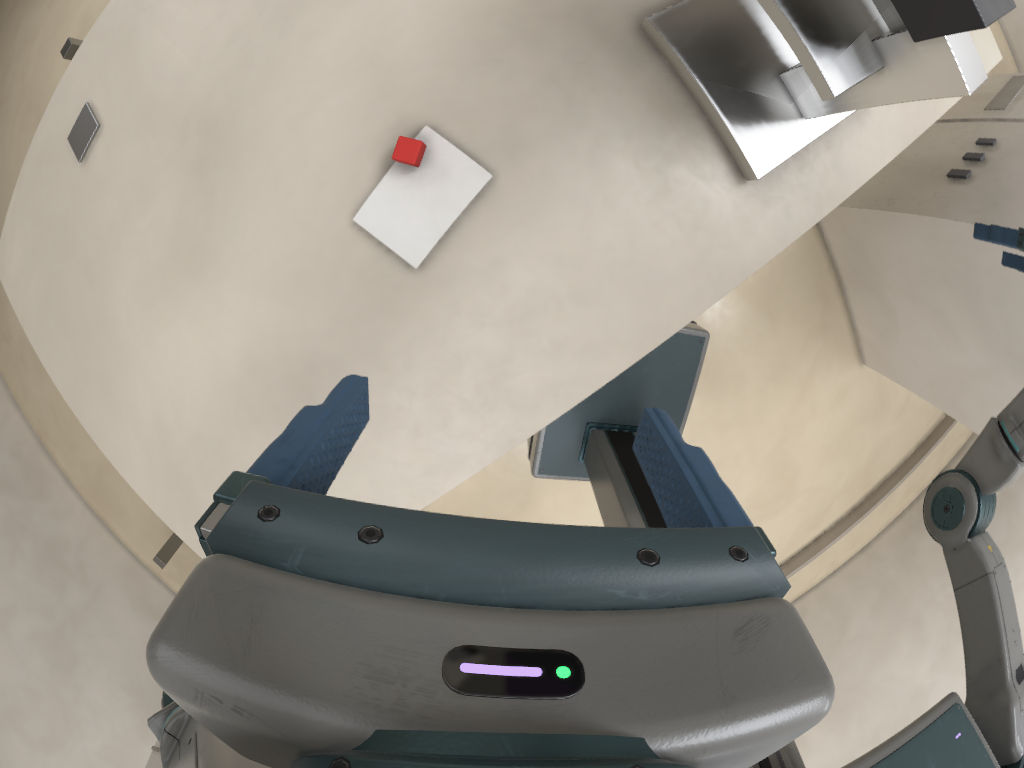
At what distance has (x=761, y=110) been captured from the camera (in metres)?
0.36

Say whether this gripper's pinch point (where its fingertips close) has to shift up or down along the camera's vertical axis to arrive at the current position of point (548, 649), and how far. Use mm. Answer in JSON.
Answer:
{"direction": "down", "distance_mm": 25}

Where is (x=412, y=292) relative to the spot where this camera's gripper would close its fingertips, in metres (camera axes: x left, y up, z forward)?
(0.117, 0.122, 0.314)

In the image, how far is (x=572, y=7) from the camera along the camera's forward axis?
1.126 ft

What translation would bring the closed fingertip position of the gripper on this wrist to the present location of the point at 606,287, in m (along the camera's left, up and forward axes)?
(-0.117, 0.128, 0.317)

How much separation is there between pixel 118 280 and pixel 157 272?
0.356 ft

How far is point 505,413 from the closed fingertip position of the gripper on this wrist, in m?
0.38

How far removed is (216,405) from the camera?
528 millimetres

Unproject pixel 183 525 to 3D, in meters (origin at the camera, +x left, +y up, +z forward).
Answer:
(0.678, -0.292, 0.629)

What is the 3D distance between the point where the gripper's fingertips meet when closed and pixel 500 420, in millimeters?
384

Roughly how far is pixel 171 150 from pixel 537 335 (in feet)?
1.95

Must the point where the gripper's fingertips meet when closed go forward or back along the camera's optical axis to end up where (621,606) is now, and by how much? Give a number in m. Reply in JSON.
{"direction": "back", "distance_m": 0.104}

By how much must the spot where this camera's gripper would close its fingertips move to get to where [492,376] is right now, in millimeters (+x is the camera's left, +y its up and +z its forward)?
(22, 21, 358)

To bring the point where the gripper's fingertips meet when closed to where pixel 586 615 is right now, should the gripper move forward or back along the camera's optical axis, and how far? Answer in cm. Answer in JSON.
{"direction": "back", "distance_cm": 10.7}

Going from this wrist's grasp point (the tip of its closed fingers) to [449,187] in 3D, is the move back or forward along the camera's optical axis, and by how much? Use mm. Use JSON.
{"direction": "forward", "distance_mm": 261}

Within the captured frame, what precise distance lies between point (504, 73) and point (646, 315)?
1.121 feet

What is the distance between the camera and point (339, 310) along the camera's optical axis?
1.582 ft

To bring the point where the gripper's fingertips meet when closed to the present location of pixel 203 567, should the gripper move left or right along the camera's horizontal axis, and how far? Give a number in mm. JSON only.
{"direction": "left", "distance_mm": 48}

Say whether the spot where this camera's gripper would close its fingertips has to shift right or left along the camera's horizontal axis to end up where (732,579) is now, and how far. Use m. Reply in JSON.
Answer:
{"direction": "right", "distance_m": 0.044}

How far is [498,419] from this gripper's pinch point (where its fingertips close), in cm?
38.3
